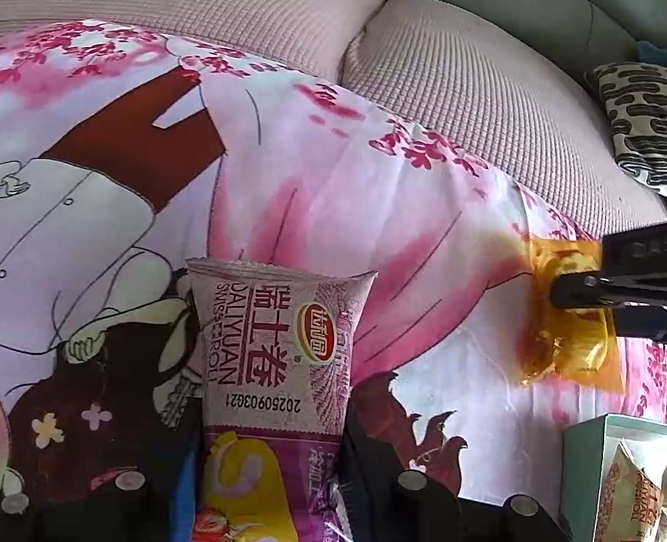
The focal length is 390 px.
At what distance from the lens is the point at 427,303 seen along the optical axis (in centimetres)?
18.8

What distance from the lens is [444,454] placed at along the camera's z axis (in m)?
0.151

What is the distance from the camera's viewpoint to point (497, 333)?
196 millimetres

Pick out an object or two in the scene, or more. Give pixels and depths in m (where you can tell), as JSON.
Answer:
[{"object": "black-and-white pillow", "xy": [657, 130]}, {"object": "purple Swiss roll packet", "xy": [271, 399], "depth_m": 0.096}, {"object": "mint-green box", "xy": [582, 475]}, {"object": "cartoon-print cloth", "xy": [16, 230], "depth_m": 0.123}]

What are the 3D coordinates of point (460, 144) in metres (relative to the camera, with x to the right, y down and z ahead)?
(0.111, -0.109, 0.307)

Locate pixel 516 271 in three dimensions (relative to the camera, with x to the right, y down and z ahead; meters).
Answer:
(0.117, -0.002, 0.226)

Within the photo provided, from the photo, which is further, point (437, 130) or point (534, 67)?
point (534, 67)

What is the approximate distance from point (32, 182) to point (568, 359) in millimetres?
290

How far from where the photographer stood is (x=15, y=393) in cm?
10.0

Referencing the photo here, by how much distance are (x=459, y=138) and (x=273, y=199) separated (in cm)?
20.7

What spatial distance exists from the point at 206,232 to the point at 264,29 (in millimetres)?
268

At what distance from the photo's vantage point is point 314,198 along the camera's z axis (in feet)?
0.627

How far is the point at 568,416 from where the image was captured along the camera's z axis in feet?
0.618

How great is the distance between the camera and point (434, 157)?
253 mm

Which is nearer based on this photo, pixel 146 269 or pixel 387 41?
pixel 146 269

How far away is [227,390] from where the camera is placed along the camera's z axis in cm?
9.6

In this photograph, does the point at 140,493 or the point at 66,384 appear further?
the point at 66,384

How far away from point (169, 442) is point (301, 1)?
0.466 metres
